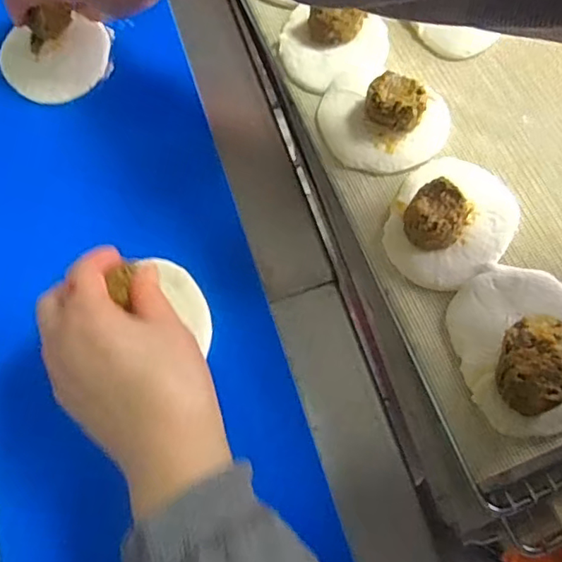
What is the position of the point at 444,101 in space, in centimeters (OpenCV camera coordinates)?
(12.5, -13.7, 41.2)

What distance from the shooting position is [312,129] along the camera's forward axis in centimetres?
41.0

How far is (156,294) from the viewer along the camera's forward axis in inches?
12.93

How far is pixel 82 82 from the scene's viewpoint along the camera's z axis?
47.4 centimetres

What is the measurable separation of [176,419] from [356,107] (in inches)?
10.45

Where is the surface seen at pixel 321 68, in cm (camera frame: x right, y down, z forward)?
(3.2, -16.3, 42.5)

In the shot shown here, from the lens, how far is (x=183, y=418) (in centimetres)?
27.1

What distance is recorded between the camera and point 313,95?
16.51 inches

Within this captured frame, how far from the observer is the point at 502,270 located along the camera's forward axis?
347mm

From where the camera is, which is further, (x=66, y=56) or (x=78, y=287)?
(x=66, y=56)

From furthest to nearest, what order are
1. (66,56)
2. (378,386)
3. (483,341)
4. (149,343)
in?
(66,56) > (378,386) > (483,341) > (149,343)

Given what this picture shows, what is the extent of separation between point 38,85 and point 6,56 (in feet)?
0.117

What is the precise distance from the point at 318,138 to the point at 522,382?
220 millimetres

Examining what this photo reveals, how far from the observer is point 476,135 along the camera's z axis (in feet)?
1.317

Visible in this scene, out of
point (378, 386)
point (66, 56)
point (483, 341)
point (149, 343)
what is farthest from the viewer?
point (66, 56)

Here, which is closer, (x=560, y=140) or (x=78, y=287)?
(x=78, y=287)

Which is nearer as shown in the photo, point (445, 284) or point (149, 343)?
point (149, 343)

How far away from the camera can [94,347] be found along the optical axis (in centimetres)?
28.2

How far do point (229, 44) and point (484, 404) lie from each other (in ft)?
1.191

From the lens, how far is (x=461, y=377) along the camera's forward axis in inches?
12.81

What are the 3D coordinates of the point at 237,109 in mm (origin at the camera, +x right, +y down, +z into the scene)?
(-37, -153, 501)

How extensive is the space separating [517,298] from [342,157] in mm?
155

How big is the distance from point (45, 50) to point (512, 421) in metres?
0.463
